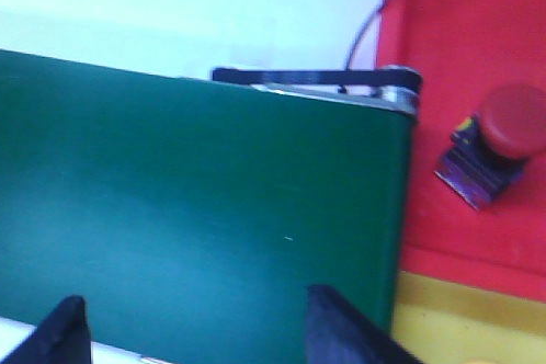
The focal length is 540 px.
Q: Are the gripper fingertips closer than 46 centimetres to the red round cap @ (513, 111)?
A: Yes
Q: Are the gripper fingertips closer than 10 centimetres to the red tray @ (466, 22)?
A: No
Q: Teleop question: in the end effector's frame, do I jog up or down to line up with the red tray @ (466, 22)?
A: Up
